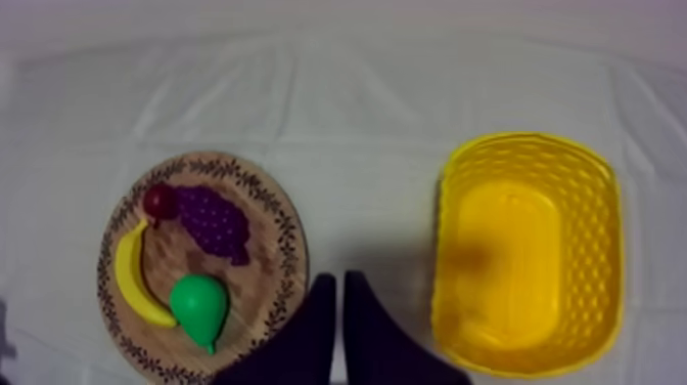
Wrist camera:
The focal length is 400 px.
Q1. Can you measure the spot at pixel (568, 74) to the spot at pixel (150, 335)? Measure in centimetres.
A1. Straight line: 64.5 centimetres.

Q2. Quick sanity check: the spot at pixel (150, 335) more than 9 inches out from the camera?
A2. yes

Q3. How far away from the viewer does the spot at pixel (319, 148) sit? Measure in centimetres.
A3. That's 47.8 centimetres.

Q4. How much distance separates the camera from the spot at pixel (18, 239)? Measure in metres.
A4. Looks like 0.514 metres.

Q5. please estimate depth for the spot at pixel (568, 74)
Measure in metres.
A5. The spot at pixel (568, 74) sits about 0.468 metres away.

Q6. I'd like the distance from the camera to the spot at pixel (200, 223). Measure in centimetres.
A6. 41.6 centimetres or so.

